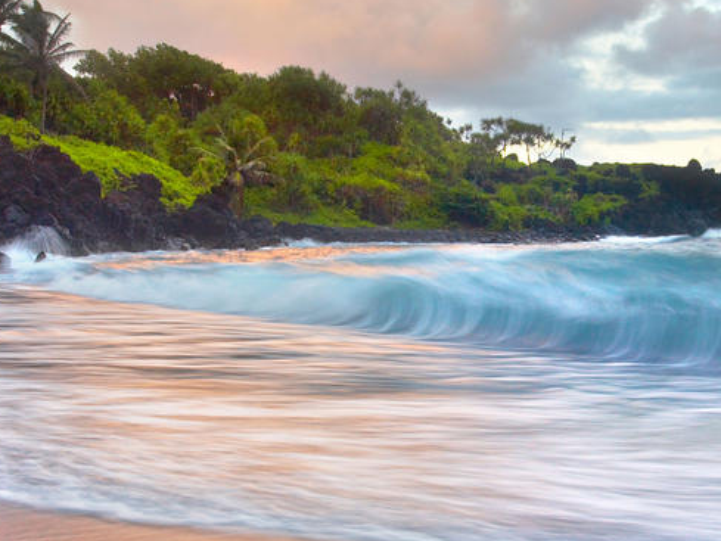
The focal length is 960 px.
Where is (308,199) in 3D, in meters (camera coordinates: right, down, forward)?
(-2.92, -4.26, 57.91)

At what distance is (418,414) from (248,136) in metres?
45.6

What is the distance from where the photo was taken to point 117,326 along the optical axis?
9746 millimetres

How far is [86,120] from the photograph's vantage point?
4436cm

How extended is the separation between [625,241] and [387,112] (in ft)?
64.5

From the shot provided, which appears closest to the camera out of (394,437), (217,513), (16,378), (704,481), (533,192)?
(217,513)

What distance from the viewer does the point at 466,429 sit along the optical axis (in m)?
4.68

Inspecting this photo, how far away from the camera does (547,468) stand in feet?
12.5

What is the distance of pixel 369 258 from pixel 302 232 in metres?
26.4

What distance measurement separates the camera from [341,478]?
349cm

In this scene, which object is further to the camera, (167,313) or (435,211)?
(435,211)

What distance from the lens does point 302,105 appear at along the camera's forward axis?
66.8 meters

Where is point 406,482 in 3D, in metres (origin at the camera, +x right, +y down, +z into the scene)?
(0.17, 0.76, 3.49)

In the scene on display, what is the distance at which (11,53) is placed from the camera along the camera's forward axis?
42298mm

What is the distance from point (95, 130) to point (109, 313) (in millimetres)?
35192

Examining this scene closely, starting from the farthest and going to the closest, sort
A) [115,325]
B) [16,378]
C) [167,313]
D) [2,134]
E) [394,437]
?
[2,134], [167,313], [115,325], [16,378], [394,437]

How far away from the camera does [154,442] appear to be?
3.98 meters

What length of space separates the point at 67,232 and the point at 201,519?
963 inches

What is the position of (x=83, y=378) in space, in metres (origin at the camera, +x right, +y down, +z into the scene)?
(-1.64, 0.64, 5.99)

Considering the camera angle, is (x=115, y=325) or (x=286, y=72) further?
(x=286, y=72)

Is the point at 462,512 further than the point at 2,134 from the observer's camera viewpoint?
No

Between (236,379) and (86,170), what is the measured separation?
27.3 m

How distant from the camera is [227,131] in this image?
53.0 m
